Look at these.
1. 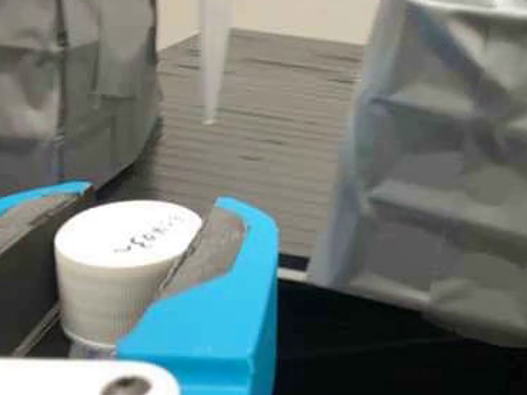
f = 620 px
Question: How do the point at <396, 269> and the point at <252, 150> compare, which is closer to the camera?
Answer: the point at <396, 269>

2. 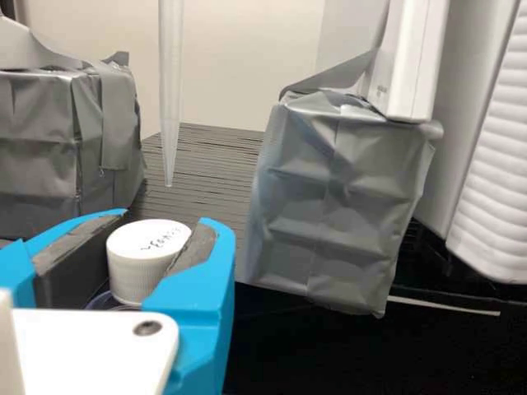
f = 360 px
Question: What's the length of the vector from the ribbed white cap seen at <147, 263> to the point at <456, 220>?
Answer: around 6.7 inches

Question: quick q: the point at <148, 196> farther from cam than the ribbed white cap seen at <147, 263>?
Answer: yes

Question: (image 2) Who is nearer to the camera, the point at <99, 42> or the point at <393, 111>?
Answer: the point at <393, 111>

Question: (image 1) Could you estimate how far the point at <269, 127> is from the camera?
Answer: around 16.2 inches

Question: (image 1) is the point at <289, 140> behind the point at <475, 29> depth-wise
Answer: yes

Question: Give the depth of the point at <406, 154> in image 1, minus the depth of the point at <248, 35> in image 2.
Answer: -21.6 inches

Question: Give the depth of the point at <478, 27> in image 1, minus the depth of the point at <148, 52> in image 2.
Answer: -24.0 inches

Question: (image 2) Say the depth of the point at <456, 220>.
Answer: around 7.9 inches

